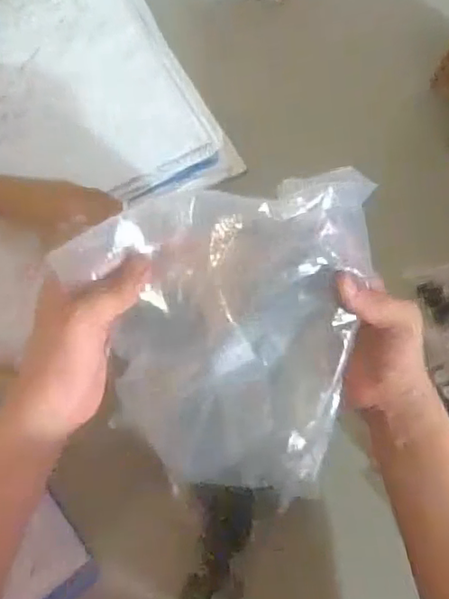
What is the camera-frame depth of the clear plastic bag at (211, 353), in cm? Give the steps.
Opposite edges: (287, 180), (287, 500)
Physical span across the view: about 23.7 cm
Apparent span = 500 - 180 = 320 px
Focal length: about 580 px
Distance = focal length * physical span / apparent span = 580 * 23.7 / 320 = 43.0 cm
